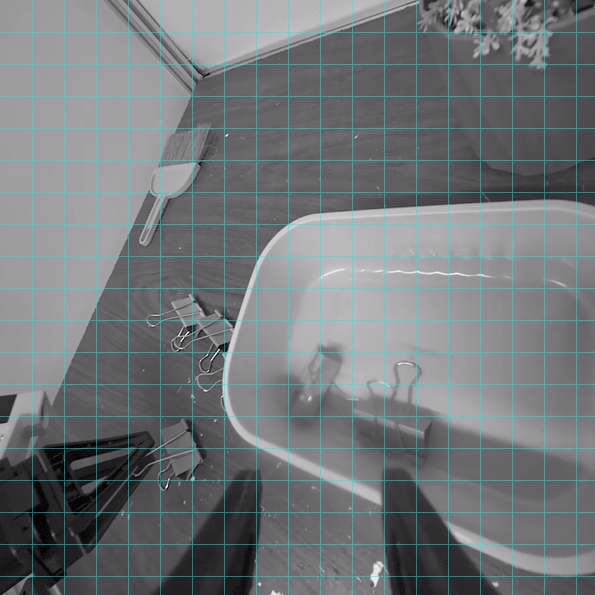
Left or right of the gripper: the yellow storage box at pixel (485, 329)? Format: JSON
{"result": "right"}
